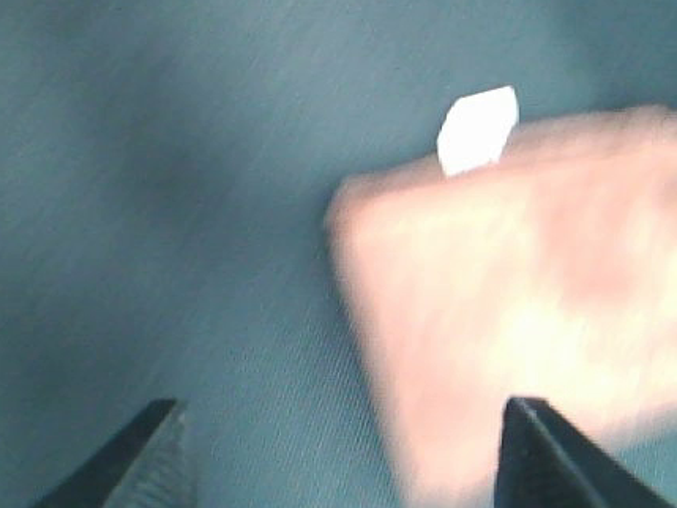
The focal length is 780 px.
- Using depth, how far is pixel (543, 467) from pixel (486, 172), in millimeters?
- I get 252 mm.
- From the camera's point of view, is pixel (543, 467) more than 56 mm away? Write 1 for yes and 0 for no.
- 1
- How far off is pixel (486, 172) from whoever took this picture, in millimeters?
- Close to 341 mm.
- Need depth of pixel (587, 409) from the camera. Use millimeters.
- Pixel (587, 409) sits about 340 mm away.
- How far is pixel (556, 284) from where the picture was taken, in millimeters?
- Close to 343 mm.
